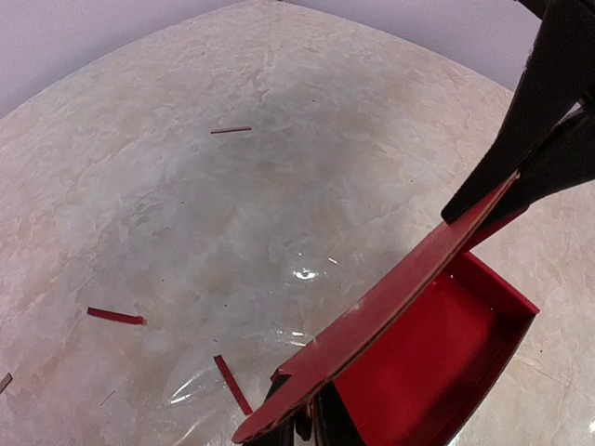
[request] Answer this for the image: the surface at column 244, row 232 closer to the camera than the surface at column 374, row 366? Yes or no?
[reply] no
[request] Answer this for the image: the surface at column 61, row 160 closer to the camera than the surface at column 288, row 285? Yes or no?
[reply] no
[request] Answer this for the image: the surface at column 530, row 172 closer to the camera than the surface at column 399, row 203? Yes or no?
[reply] yes
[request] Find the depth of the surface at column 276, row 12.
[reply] approx. 48.8 cm
